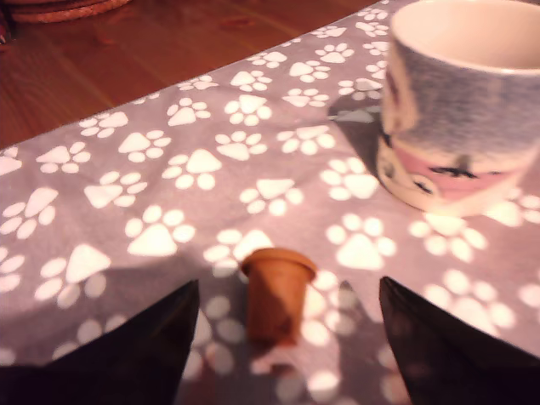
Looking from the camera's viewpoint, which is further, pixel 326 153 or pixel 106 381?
pixel 326 153

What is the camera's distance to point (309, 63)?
31.7 centimetres

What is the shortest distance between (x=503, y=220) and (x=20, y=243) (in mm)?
235

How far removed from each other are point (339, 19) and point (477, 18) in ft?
0.72

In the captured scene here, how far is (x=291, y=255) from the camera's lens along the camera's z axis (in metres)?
0.14

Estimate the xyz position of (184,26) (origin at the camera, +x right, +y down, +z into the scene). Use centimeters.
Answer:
(-8.6, -17.7, 39.1)

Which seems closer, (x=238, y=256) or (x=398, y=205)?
(x=238, y=256)

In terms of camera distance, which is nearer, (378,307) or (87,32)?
(378,307)

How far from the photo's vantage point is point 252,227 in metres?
0.19

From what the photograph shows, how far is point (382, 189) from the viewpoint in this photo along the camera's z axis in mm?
207

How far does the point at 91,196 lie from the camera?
0.21 metres

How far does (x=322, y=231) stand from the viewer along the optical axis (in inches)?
7.34

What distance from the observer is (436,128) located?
162mm

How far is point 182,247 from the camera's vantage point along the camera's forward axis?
0.18m

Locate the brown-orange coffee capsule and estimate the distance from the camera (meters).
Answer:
(277, 292), 0.140 meters

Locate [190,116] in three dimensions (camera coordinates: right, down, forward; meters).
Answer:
(-0.054, -0.058, 0.262)

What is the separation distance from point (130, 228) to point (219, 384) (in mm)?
91

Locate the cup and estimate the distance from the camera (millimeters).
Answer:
(469, 100), 146 millimeters

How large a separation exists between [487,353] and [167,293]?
0.12 meters
